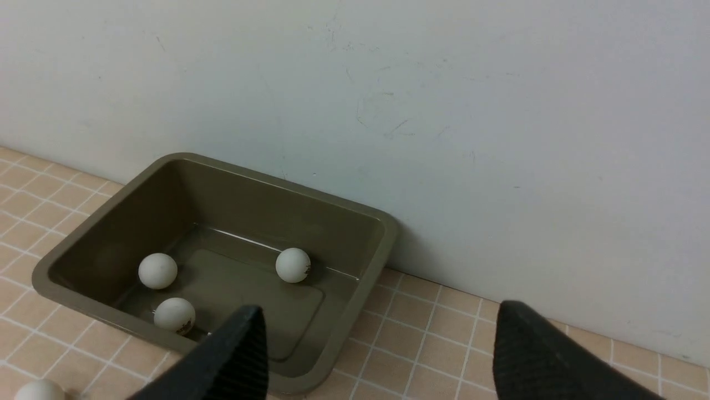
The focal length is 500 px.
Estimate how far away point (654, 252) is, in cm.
47.1
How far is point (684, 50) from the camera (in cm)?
35.6
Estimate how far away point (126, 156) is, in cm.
66.7
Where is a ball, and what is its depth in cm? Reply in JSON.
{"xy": [292, 260], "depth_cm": 56.8}
